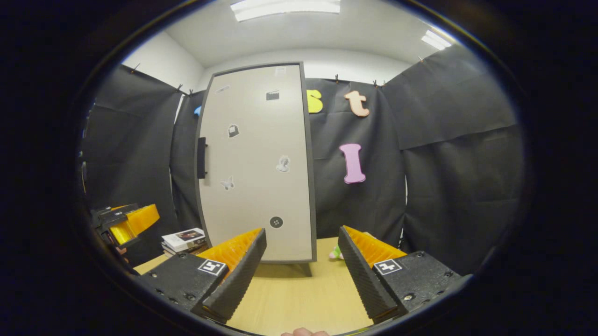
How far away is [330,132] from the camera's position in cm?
98.2

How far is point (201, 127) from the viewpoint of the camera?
1.403 feet

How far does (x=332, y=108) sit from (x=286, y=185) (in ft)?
2.838

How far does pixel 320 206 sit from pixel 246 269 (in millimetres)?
899

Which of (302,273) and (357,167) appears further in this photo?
(357,167)

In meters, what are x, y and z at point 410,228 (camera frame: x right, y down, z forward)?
(0.836, 0.497, 0.830)

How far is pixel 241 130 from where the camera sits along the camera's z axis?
42.5 centimetres

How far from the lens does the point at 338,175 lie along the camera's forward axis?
0.956 metres

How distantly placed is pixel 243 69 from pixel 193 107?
0.891 m

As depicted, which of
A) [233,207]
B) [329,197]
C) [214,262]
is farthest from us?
[329,197]

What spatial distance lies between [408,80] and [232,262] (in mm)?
1345

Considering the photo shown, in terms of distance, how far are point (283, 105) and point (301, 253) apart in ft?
1.759

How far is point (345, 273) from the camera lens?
448 mm

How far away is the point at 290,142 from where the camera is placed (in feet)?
1.387

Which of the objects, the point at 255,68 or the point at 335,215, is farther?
the point at 335,215

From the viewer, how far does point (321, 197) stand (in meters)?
0.947

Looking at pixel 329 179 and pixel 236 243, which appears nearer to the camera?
pixel 236 243

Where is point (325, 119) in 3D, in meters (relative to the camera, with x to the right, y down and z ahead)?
(0.180, -0.414, 1.001)

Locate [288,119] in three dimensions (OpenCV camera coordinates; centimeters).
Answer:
(-3.6, -17.4, 42.5)

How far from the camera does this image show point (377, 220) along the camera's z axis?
945 mm

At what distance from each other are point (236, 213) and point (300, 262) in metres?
0.281

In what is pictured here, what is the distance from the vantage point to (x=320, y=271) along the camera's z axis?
1.586 feet

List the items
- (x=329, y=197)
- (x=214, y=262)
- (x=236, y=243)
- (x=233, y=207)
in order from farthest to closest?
(x=329, y=197) → (x=233, y=207) → (x=236, y=243) → (x=214, y=262)
